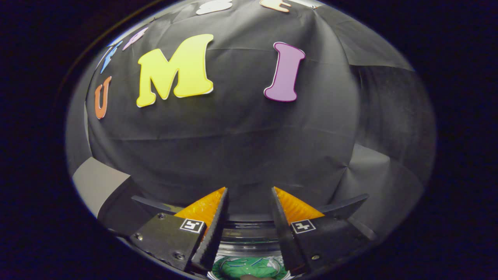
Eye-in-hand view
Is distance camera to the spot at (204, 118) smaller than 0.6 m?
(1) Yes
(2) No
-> 1
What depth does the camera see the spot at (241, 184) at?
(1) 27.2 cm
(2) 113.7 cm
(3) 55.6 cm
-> 3
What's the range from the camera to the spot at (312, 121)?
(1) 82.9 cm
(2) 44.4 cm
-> 2
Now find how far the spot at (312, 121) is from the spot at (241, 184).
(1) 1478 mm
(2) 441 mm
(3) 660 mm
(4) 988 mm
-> 2
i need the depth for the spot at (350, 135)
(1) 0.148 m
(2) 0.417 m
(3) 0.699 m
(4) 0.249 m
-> 2
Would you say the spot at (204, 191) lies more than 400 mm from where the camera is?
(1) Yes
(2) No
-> 1
